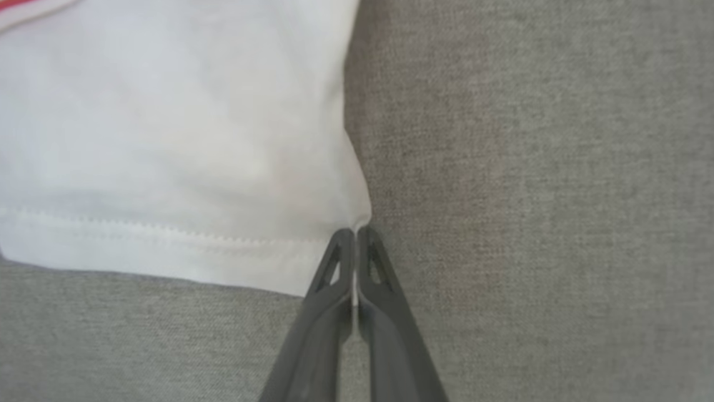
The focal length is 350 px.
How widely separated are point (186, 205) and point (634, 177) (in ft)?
0.370

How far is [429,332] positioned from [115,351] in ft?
0.335

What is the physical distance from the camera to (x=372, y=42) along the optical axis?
88mm

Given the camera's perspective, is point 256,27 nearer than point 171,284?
Yes

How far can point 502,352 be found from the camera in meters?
0.096

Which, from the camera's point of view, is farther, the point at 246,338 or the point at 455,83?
the point at 246,338

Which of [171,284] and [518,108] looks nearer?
[518,108]

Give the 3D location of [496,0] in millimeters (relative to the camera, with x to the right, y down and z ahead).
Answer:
(34, -49, 83)

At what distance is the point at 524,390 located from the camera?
0.098 m

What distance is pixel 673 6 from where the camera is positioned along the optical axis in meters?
0.077

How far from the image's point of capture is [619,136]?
0.080 meters

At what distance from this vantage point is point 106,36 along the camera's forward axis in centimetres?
8.8

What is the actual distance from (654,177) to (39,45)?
0.158 meters

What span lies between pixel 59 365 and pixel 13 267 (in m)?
0.037

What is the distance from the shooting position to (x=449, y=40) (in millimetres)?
85

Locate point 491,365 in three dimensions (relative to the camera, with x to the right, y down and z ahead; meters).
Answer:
(0.038, 0.046, 0.098)

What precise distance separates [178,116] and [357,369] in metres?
0.087

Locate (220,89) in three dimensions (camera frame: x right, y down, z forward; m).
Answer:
(-0.033, -0.027, 0.086)

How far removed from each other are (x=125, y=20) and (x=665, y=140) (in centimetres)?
13.4

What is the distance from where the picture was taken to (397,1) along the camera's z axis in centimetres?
8.7

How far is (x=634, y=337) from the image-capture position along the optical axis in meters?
0.090
